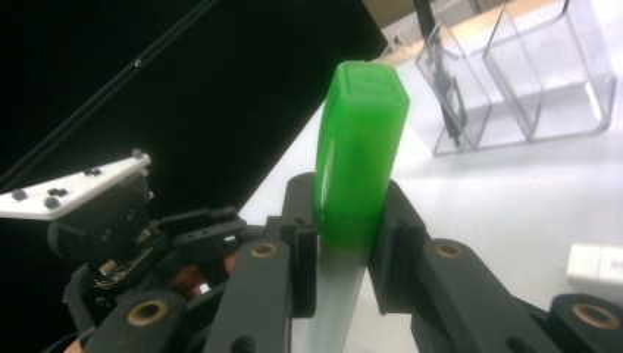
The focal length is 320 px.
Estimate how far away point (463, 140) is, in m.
0.27
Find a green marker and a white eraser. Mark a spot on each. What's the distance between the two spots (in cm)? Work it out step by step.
Green marker: pixel (366, 106), depth ≈ 6.9 cm
White eraser: pixel (595, 261), depth ≈ 14.2 cm
Gap across the image ≈ 12.7 cm
Depth gap = 14.2 - 6.9 = 7.3 cm
Distance = sqrt(gap across the image^2 + depth gap^2) = sqrt(12.7^2 + 7.3^2) = 14.6 cm
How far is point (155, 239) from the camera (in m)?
0.21
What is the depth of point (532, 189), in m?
0.21
